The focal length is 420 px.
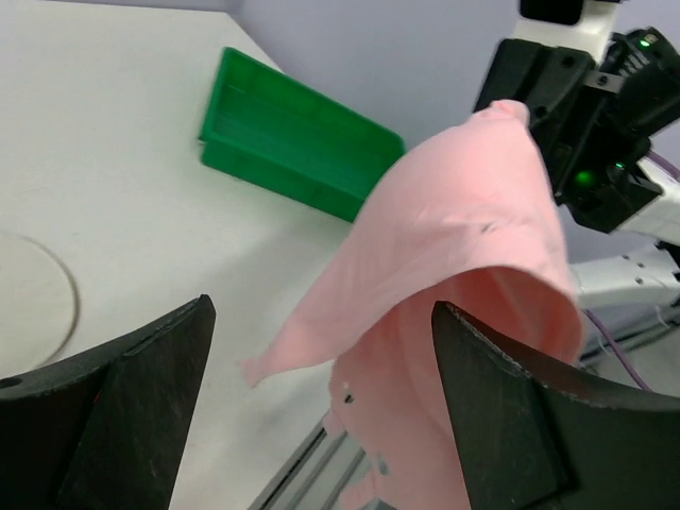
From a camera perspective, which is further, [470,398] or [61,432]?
[470,398]

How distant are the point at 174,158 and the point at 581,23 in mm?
483

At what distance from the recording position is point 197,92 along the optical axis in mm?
666

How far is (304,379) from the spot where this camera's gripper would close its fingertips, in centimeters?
35.5

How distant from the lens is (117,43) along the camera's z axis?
2.071 feet

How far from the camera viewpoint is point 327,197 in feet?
2.08

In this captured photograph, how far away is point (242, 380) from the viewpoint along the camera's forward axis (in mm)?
440

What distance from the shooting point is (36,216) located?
0.42 m

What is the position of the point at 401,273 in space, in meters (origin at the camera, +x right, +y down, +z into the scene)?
(0.021, 0.005, 0.141)

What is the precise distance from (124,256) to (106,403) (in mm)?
409

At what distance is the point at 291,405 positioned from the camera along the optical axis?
1.492 ft

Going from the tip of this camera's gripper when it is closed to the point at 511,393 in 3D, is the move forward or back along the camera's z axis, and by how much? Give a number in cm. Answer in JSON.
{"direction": "back", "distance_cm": 6.8}

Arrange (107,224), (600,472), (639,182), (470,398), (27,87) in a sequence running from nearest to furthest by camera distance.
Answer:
(600,472)
(470,398)
(639,182)
(107,224)
(27,87)

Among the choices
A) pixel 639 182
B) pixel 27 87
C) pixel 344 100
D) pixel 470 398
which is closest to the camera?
pixel 470 398

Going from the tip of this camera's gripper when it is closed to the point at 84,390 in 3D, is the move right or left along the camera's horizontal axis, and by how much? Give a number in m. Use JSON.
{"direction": "left", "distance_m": 0.040}

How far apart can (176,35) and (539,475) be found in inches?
33.32

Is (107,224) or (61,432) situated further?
(107,224)

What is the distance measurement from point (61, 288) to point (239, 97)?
46.1 centimetres

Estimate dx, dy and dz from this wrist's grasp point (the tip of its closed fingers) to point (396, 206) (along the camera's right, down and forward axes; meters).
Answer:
(0.027, -0.037, 0.005)

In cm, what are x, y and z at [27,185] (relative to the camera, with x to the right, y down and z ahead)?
(-32.6, -7.6, 43.1)

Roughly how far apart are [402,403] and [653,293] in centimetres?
45.0

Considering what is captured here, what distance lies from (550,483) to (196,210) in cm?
52.3

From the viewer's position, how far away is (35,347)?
351 millimetres

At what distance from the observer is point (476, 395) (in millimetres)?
102

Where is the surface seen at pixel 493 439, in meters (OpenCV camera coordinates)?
(0.034, 0.040, 0.091)

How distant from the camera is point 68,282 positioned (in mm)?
396

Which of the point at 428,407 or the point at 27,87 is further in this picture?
the point at 27,87
